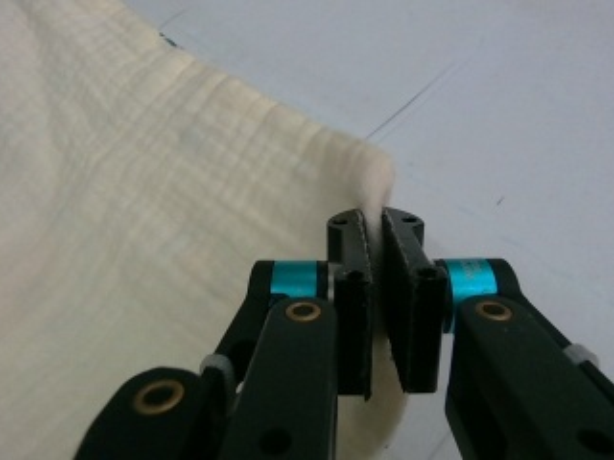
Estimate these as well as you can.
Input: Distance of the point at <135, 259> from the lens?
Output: Around 16.1 centimeters.
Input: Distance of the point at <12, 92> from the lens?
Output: Around 21.9 centimeters.
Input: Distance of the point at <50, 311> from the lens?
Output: Around 15.4 centimeters.
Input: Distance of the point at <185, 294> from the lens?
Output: Around 15.1 centimeters.
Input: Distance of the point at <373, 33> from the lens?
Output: Around 21.5 centimeters.
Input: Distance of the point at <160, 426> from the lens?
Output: Around 5.1 centimeters.
